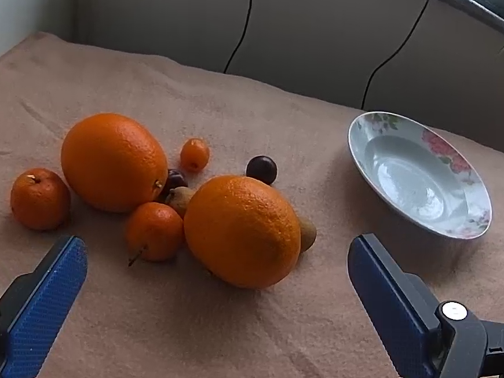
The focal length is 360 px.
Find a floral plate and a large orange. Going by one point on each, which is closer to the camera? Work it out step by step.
Floral plate: at (409, 165), depth: about 35.1 cm
Large orange: at (241, 228), depth: about 17.7 cm
Depths: 17.7 < 35.1
Answer: large orange
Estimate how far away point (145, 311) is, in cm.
18.3
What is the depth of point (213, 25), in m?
0.518
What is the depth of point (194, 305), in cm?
19.3
